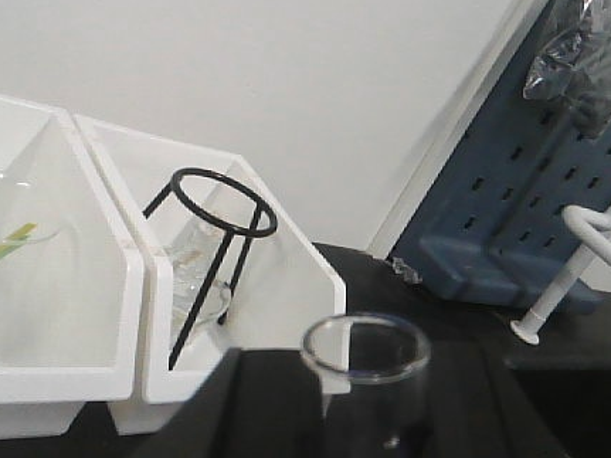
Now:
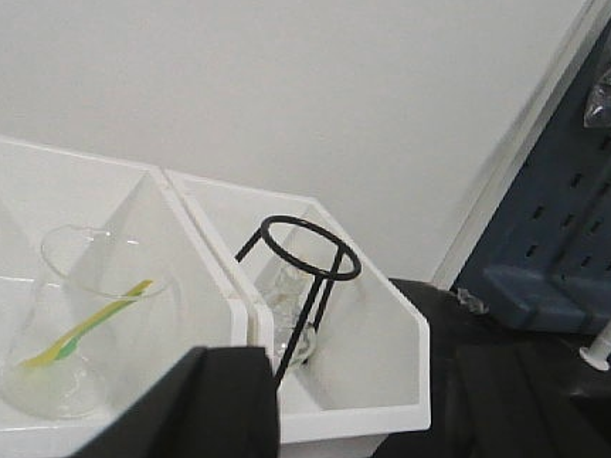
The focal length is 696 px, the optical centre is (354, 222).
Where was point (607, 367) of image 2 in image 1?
[537, 341]
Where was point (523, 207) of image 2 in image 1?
[462, 178]
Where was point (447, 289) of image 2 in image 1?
[383, 259]
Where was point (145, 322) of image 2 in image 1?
[37, 271]
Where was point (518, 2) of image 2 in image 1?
out of view
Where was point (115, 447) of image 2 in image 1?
on the gripper
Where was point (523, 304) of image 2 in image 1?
[457, 275]
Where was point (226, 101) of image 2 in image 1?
[148, 47]
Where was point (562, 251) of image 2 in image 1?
[500, 225]
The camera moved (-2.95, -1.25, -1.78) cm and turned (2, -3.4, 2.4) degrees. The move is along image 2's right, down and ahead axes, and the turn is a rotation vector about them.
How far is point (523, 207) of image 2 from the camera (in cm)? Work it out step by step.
Match in image 1: (462, 178)
Lens distortion: small
With the camera's turn undone = (462, 178) rotated by (-2, 3.4, -2.4) degrees = (503, 197)
Parallax in x = 503 - 523 = -20 px
Pixels from centre = 503 - 354 = 149 px
Depth = (focal length * move right - pixels from centre * move ahead) / parallax = (696 * (-2.95) - 149 * (-1.78)) / (-20) = (-2053.2 - (-265.22)) / (-20) = -1787.98 / (-20) = 89.4 cm
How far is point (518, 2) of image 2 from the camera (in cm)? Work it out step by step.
Match in image 1: out of view, so can't triangulate
Depth by eye: about 73.5 cm
